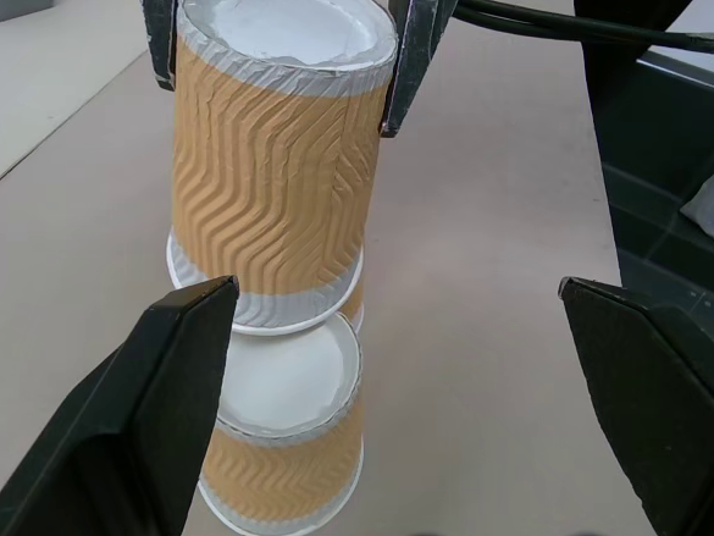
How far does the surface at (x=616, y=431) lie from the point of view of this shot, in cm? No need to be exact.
8 centimetres
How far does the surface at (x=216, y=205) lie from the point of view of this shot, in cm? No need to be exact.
12 centimetres
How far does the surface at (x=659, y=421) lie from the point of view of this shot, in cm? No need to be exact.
7 centimetres
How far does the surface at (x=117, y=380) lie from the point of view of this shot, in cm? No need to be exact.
6 centimetres
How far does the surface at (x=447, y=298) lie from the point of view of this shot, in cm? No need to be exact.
28 centimetres
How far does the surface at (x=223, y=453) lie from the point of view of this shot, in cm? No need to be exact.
15 centimetres
